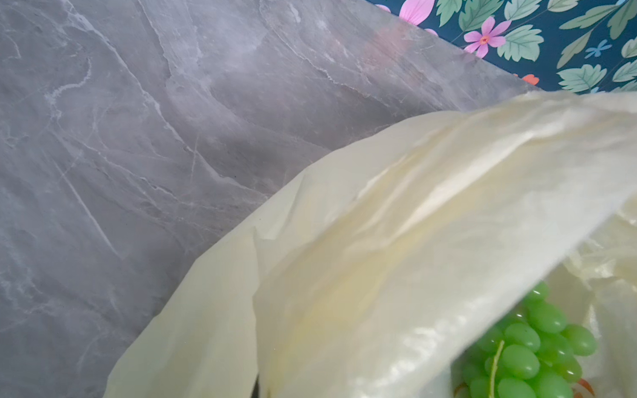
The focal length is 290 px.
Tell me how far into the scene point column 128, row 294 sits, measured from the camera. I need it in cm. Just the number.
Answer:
14.5
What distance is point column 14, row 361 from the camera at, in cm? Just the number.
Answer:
11.4
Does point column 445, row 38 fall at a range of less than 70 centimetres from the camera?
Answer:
yes
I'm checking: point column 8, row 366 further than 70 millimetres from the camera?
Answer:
yes
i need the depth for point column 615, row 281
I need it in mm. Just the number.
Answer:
214
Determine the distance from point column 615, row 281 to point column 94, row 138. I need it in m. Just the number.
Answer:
0.350
